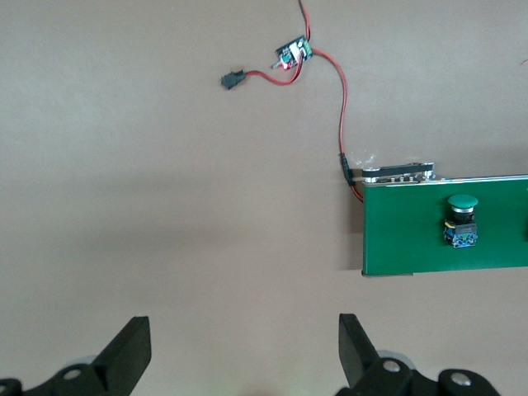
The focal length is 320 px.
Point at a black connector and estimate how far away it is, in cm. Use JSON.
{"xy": [229, 80], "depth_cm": 50.5}
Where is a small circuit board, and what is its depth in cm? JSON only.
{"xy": [295, 49], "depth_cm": 49.7}
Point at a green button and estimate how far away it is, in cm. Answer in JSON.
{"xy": [459, 201], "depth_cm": 48.2}
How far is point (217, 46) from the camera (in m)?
0.504
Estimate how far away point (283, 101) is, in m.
0.524
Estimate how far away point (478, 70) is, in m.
0.511
